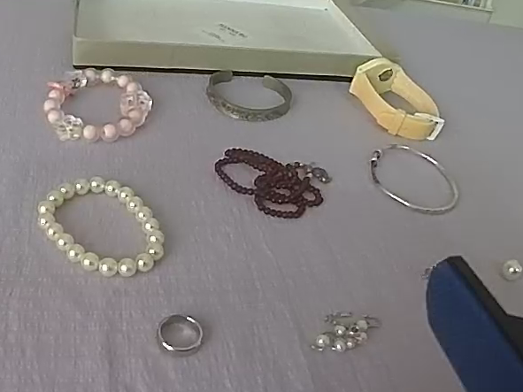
- How wide does the hand have to open to take the yellow watch in cm? A rough figure will do. Just the number.
= 9
- Give an estimate of the distance between the silver cuff located at (223, 75) and the yellow watch located at (380, 75). Measure in cm. A rough figure will do. Just the number.
= 14
- How far does the camera sit from the yellow watch in cm? A rough figure will do. Just the number.
= 45
